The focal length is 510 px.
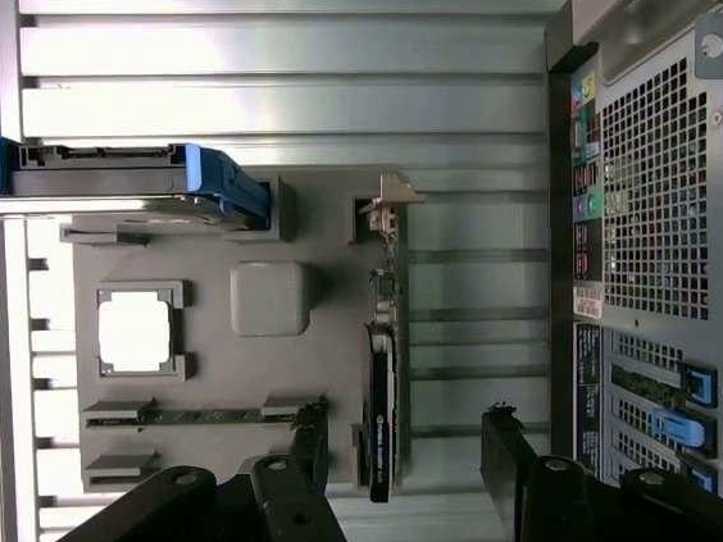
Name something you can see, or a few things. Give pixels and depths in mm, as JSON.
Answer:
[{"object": "gpu", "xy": [378, 410], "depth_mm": 259}]

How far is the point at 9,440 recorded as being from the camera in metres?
0.34

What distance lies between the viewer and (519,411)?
0.34 metres

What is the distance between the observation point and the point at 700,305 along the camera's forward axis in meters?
0.20

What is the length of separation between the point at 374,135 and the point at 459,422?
201mm

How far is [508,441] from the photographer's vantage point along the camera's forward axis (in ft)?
0.42

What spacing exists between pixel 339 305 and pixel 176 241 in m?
0.11

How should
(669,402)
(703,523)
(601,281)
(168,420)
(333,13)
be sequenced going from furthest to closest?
(333,13) → (168,420) → (601,281) → (669,402) → (703,523)

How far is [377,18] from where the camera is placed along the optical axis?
0.33m

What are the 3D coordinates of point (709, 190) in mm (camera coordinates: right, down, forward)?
(137, -32, 193)

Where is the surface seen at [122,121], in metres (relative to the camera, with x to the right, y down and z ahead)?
(-0.159, -0.100, 0.338)

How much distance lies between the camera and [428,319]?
33.8 cm

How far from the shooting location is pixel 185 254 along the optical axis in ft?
1.09

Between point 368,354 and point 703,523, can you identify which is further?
point 368,354

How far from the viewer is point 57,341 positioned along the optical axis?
340mm

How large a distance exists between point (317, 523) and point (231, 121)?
301 mm

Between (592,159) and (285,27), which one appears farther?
(285,27)

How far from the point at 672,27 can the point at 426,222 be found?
0.17m
